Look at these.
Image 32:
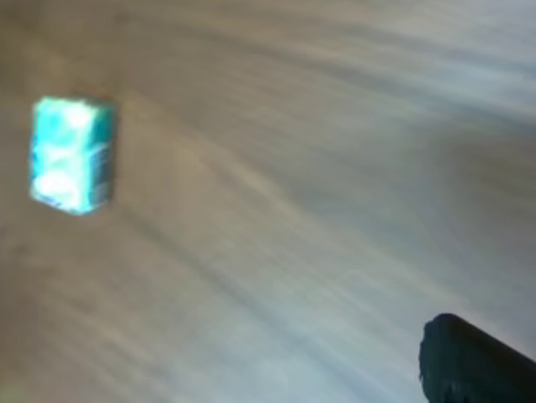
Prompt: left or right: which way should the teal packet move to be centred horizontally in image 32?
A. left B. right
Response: B

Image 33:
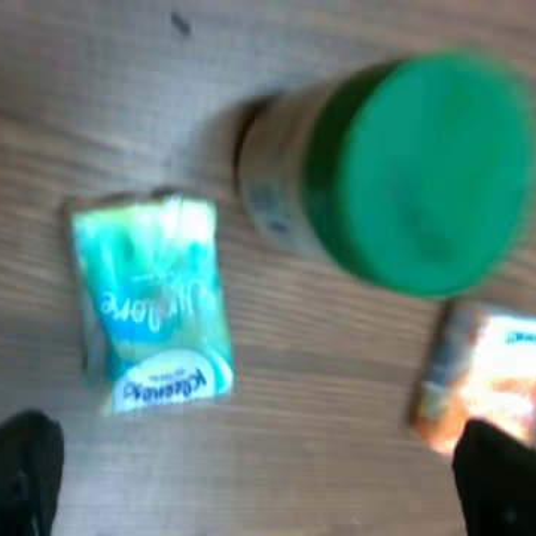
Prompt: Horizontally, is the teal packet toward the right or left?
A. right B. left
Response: B

